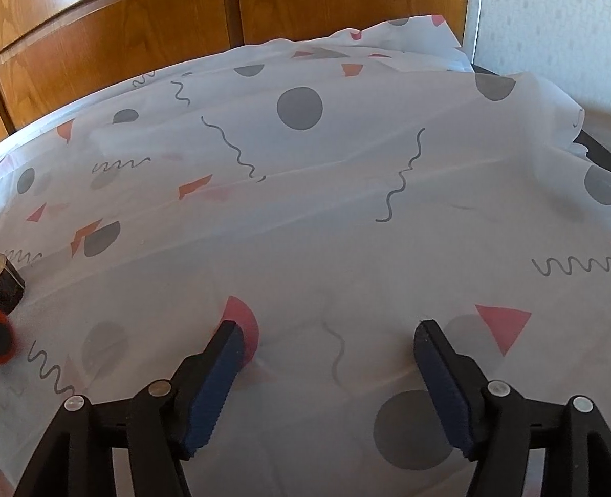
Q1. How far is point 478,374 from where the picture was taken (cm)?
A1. Roughly 7.5 centimeters

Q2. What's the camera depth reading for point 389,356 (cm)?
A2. Roughly 11.1 centimeters

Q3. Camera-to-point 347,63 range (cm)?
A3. Roughly 28.0 centimeters

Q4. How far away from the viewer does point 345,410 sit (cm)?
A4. Roughly 9.9 centimeters

